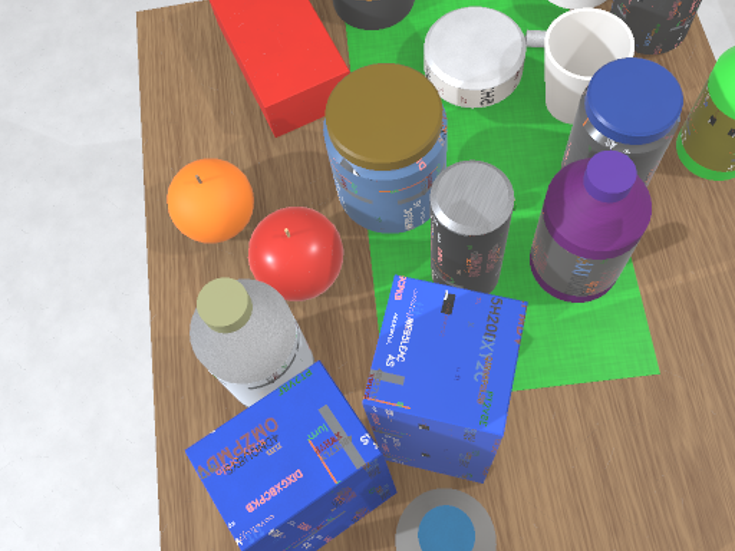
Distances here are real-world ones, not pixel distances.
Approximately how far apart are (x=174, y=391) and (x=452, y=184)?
0.27 metres

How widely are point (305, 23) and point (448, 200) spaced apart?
25.5 cm

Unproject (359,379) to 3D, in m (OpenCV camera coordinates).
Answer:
(-0.006, 0.078, 0.604)

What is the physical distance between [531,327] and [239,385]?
227 millimetres

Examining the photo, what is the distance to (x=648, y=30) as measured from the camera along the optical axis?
0.66 metres

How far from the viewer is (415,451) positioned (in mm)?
509

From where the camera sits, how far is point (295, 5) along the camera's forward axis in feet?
2.22

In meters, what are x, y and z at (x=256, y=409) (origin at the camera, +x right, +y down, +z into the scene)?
(-0.059, 0.071, 0.427)

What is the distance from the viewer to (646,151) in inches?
21.52

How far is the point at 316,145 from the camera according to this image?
0.68 m

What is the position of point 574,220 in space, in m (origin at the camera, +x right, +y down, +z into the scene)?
(0.133, -0.036, 0.516)

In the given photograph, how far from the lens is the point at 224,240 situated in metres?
0.63

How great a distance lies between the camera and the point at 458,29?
0.67m

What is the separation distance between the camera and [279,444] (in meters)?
0.42

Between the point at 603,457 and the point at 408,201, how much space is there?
9.00 inches

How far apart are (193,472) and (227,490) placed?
0.614 feet

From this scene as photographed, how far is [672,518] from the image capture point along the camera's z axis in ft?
1.81
